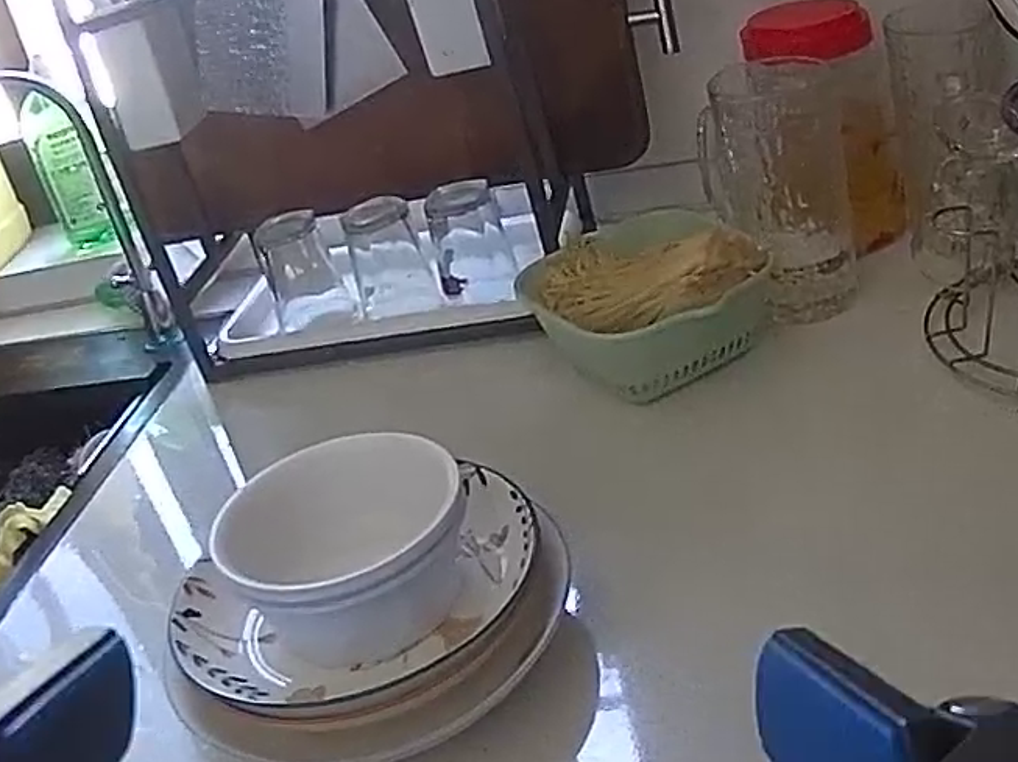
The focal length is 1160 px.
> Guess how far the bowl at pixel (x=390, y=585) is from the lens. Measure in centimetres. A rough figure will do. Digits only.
47
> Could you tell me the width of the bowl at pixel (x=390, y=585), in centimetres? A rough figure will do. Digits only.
11
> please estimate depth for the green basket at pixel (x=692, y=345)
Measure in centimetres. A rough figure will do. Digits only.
65
